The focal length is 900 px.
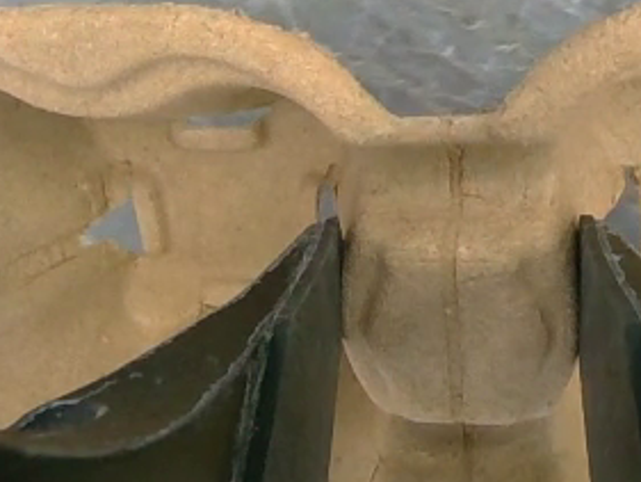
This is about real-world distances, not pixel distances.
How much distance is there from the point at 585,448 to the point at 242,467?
0.088 meters

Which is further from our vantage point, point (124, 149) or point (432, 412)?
point (124, 149)

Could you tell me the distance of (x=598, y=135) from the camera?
0.159 meters

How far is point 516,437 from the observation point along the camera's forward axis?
0.153 metres

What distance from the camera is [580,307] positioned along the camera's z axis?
14.2 cm

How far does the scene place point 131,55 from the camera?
0.133m

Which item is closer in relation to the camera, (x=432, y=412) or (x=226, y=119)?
(x=432, y=412)

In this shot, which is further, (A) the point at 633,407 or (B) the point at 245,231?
(B) the point at 245,231

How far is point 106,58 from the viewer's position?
0.441 ft

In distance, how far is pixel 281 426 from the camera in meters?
0.101

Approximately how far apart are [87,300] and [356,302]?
0.255 feet

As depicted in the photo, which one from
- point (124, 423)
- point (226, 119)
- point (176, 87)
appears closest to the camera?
point (124, 423)

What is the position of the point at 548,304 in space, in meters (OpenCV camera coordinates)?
(0.035, 0.010, 0.136)

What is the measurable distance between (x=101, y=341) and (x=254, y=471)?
0.394 ft

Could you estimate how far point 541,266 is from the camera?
0.438ft

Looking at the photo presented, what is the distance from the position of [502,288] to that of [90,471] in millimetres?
89

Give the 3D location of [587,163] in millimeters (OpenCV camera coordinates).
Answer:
(48, -14, 156)

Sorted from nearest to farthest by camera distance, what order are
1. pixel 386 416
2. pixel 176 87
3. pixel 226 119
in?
pixel 176 87
pixel 386 416
pixel 226 119

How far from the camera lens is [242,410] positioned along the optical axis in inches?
3.42

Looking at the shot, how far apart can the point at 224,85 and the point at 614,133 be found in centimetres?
7.3

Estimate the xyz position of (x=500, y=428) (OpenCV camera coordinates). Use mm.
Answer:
(31, 31, 153)

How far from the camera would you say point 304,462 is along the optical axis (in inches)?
4.49

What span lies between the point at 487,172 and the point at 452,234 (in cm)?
1.0
